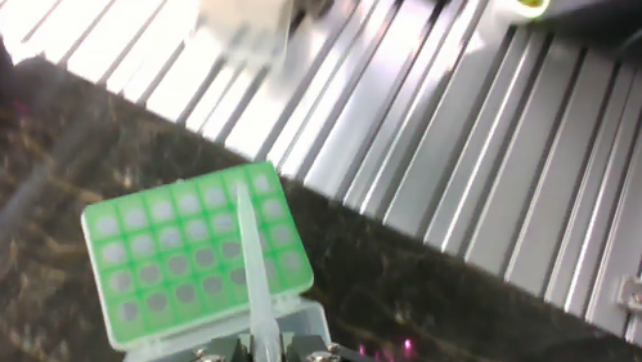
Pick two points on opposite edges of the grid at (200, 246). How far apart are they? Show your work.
Physical span ≈ 12.1 cm
Edges: (96, 280), (291, 218)
Apparent span = √((291 - 96)² + (280 - 218)²) = 205 px
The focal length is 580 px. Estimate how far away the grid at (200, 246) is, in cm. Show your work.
Depth = focal length · physical span / apparent span = 580 · 12.1 / 205 = 34.2 cm
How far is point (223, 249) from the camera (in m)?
0.35
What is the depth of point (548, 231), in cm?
54.4
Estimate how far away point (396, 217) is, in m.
0.53
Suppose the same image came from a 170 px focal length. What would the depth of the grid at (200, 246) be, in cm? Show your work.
Depth = focal length · physical span / apparent span = 170 · 12.1 / 205 = 10.0 cm
